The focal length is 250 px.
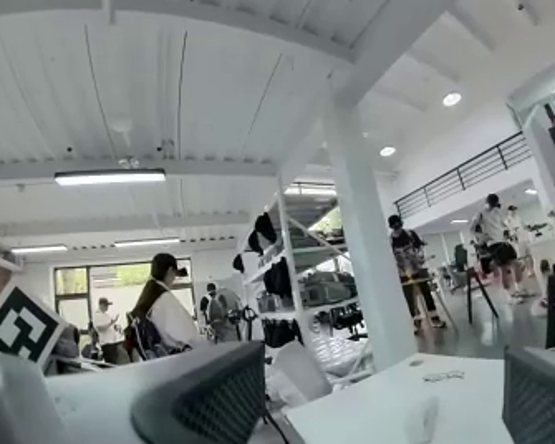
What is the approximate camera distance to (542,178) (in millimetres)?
1515

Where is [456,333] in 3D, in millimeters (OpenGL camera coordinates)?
(1853, -1283, -2097)

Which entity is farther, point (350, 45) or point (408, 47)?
point (350, 45)

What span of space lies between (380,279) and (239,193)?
10.053 ft

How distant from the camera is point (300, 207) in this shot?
2147 millimetres

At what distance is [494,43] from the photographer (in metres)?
3.80

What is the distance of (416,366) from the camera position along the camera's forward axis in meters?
0.74

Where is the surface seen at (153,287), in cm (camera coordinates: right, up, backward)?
(-80.9, -40.2, -164.6)

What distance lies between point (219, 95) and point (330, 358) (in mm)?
2342

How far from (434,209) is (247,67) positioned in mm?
6235

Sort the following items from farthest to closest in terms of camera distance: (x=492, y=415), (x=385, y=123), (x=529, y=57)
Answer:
(x=385, y=123) → (x=529, y=57) → (x=492, y=415)

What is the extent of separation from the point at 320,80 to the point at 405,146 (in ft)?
20.44

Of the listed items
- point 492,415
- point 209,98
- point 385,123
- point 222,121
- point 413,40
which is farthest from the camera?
point 385,123

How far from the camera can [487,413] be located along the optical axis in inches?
12.87

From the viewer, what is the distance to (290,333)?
1.59 m

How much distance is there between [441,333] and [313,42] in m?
3.16

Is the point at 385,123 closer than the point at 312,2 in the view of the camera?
No

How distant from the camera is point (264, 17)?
147.3 centimetres

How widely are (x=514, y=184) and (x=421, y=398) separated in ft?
20.14

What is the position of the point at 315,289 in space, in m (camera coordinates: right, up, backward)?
(0.254, -0.481, -1.765)

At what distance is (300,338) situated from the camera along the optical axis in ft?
5.24

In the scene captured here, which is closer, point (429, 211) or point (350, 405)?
point (350, 405)

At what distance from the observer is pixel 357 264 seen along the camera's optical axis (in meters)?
1.66
